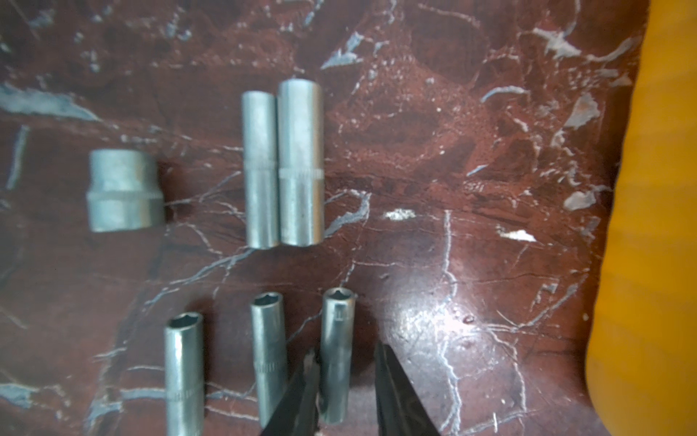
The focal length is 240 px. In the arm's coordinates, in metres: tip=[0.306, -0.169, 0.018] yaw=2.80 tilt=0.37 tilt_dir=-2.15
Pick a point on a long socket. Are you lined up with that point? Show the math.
Long socket: at (185, 326)
Going straight down, the gripper lands at: (348, 355)
Error right in the image ≈ -0.060 m
Error up in the image ≈ 0.014 m
Image right, in the arm's axes = (cos(yaw), sin(yaw)) = (cos(2.80), sin(2.80)) = (-0.942, 0.335)
Image up, in the arm's axes = (-sin(yaw), cos(yaw)) = (-0.335, -0.942)
Move = error right × image right + error up × image up = -0.060 × (-0.942, 0.335) + 0.014 × (-0.335, -0.942) = (0.052, -0.033) m
Goal = tip + move = (0.306, -0.169) + (0.052, -0.033) = (0.358, -0.202) m
Length of the move = √(0.052² + (-0.033)²) = 0.062 m
Lined up (within 0.02 m)? 0.062 ≥ 0.02, so no
